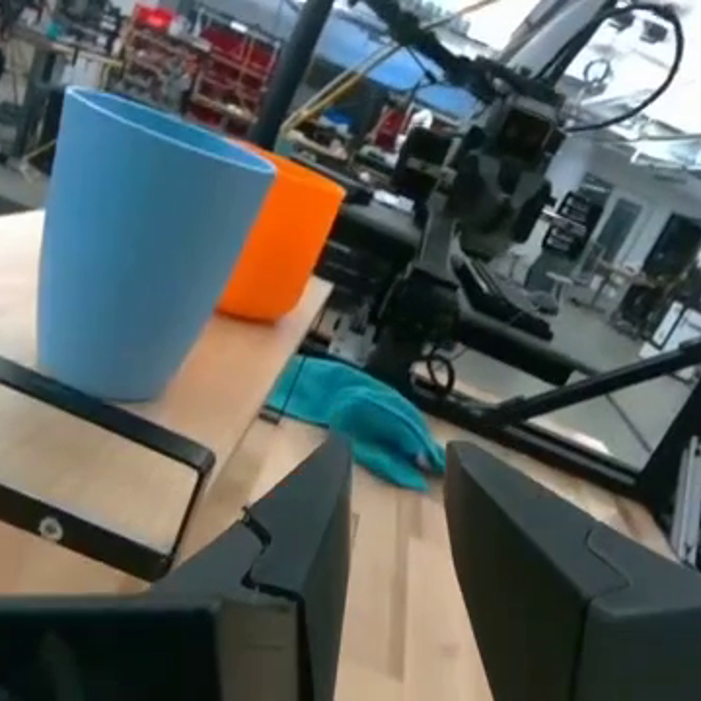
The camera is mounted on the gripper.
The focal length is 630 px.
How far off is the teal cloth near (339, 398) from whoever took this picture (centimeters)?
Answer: Close to 65.0 centimeters.
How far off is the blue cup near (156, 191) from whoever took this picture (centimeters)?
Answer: Close to 20.6 centimeters.
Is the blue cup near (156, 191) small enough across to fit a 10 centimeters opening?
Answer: Yes
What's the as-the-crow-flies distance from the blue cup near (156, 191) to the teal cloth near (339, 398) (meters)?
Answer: About 0.458 meters, straight-line.
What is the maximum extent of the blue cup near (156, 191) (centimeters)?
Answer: 11.4 centimeters or so.
